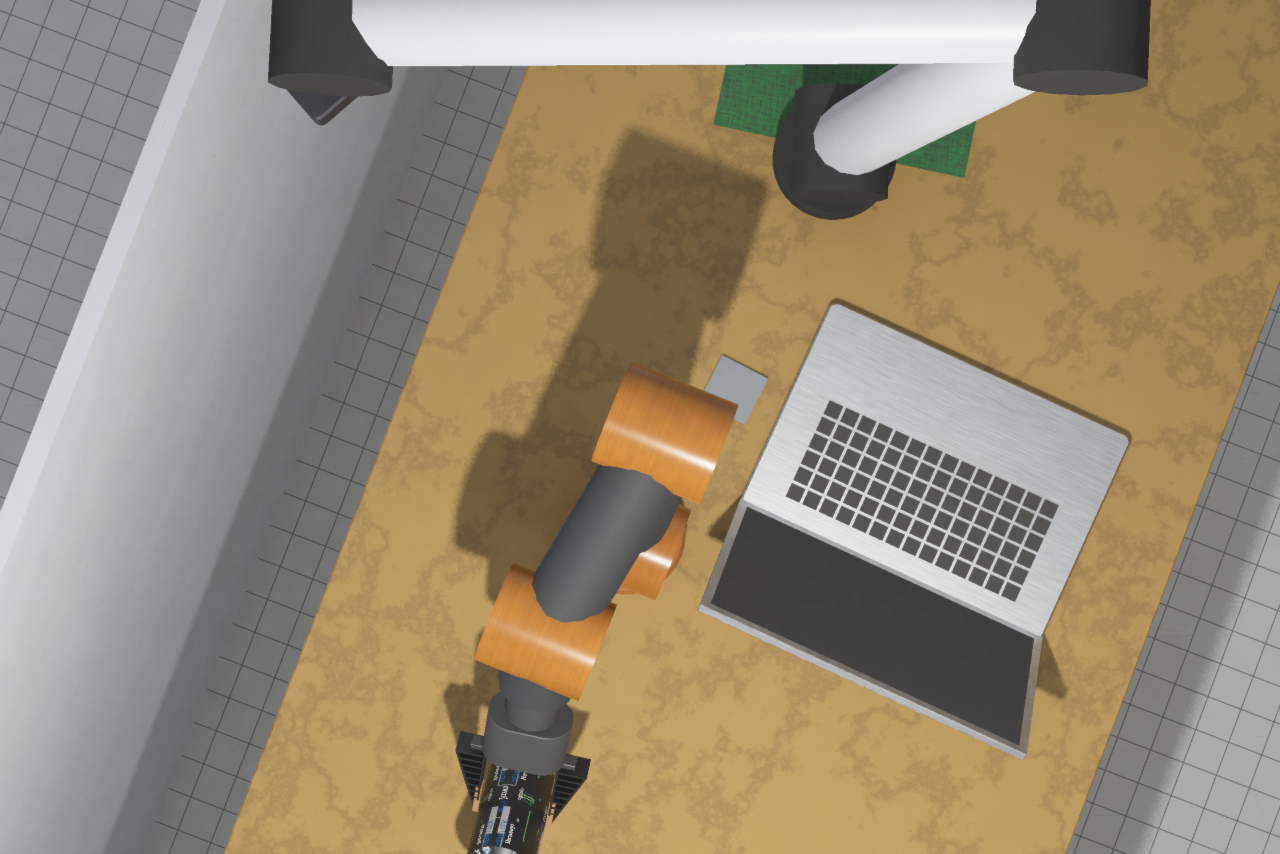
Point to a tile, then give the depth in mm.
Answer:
[736,386], 2407 mm

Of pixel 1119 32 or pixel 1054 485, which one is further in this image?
pixel 1054 485

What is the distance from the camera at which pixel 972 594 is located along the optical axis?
239.3 cm

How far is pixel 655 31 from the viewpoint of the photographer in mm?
1711

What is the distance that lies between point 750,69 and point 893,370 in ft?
1.15

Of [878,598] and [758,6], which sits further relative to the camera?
[878,598]

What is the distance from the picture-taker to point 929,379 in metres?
2.40

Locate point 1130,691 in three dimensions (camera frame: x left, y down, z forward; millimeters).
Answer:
(-710, 383, 3323)

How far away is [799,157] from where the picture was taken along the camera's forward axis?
2.29m

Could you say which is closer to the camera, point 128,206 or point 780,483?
point 128,206

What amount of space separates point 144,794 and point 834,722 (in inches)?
45.64

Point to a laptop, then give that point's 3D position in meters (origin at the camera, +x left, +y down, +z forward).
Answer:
(914, 526), at (-0.286, 0.104, 2.394)

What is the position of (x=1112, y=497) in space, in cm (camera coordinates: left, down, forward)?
(-49.6, 7.4, 240.8)

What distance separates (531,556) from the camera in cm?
240.6

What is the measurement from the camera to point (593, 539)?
81.03 inches

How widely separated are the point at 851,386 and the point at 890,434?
65 millimetres

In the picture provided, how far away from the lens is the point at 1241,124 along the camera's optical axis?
7.945ft

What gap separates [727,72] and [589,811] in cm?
78.9

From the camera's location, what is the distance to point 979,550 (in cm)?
239.4
